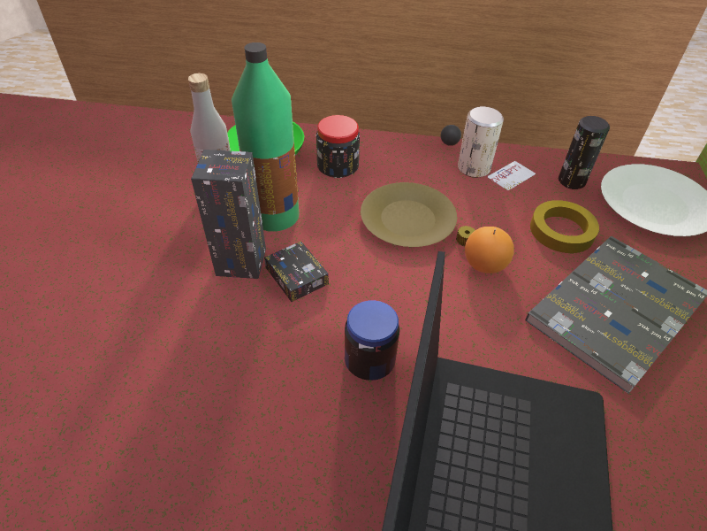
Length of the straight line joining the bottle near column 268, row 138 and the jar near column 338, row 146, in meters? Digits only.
0.213
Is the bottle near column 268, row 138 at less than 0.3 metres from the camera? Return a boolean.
false
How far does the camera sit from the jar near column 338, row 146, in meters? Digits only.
0.989
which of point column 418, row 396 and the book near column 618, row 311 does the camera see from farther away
book near column 618, row 311
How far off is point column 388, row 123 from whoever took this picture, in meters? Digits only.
1.521
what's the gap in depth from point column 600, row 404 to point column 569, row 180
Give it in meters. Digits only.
0.313
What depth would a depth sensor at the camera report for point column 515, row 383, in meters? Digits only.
0.731
